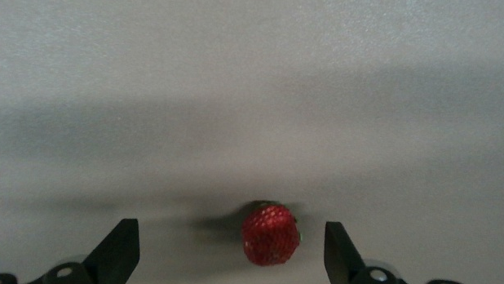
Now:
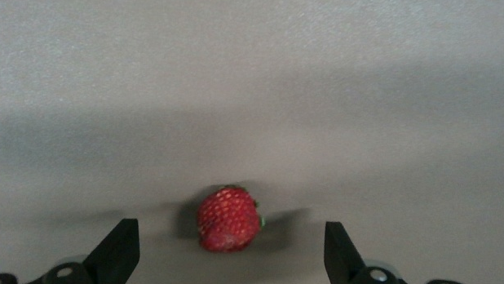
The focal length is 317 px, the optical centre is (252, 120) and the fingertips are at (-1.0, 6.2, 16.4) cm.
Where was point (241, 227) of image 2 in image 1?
[285, 243]
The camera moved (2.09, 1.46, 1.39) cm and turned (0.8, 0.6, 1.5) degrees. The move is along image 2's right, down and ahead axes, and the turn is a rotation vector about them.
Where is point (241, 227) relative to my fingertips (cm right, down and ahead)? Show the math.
Same point in image 1: (285, 243)
Lens distortion: small
With the camera's turn undone = (285, 243) rotated by (-0.8, -0.6, -1.5) degrees = (285, 247)
Disparity in x = 285 - 241 = 44 px
Pixels from centre = 285 - 252 = 33 px
Depth = (focal length * move right - pixels from centre * move ahead) / disparity = (317 * 2.09 - 33 * 1.39) / 44 = (662.53 - 45.87) / 44 = 616.66 / 44 = 14.0 cm
Right of the camera = (x - centre x) * depth / focal length = (241 - 252) * 14.0 / 317 = -0.5 cm
Down from the camera = (y - centre y) * depth / focal length = (227 - 120) * 14.0 / 317 = 4.7 cm
Offset = (right, down, depth) - fingertips = (-0.5, 4.7, 14.0) - (-1.0, 6.2, 16.4) = (0.5, -1.5, -2.4) cm
Between the fingers? maybe
